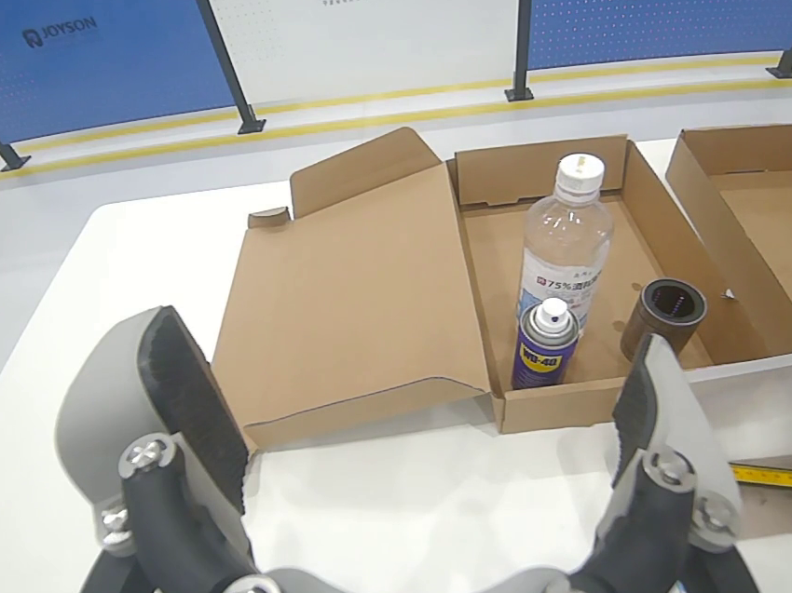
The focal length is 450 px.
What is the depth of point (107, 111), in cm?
240.7
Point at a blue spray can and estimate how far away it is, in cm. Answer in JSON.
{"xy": [548, 332], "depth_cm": 31.6}
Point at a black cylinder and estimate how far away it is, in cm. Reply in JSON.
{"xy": [668, 308], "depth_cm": 37.7}
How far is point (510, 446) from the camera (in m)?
0.37
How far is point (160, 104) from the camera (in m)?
2.40
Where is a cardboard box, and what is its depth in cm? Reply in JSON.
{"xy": [366, 308], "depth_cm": 42.4}
